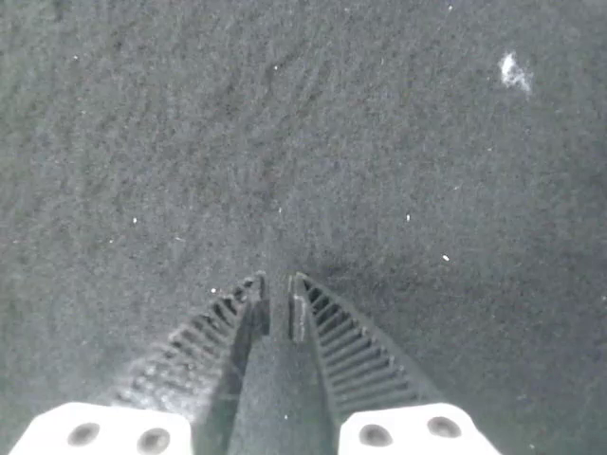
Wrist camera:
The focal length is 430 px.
point-to-point distance the surface at <599, 161>–the surface at <561, 198>: 1.6 cm
the surface at <300, 421> camera depth: 13.4 cm
depth reading for the surface at <425, 176>: 13.4 cm
camera range to the surface at <121, 160>: 14.6 cm
the surface at <561, 198> depth estimate: 12.9 cm
